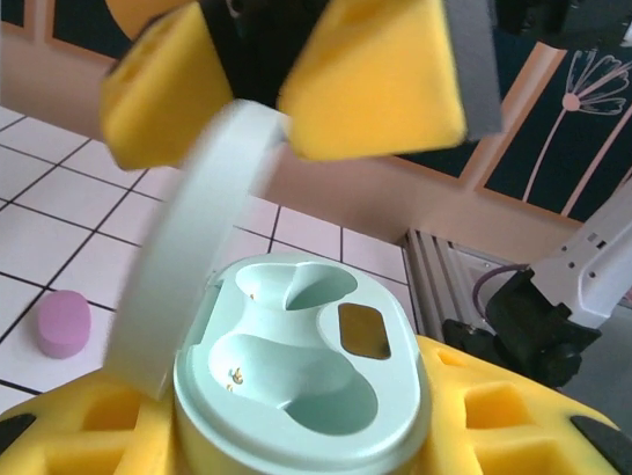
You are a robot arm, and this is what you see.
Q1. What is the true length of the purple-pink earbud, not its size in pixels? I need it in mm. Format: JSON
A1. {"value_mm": 60}

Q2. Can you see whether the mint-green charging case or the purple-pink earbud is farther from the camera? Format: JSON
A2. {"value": "purple-pink earbud"}

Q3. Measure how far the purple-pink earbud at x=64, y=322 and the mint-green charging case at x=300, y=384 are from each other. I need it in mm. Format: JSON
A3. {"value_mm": 369}

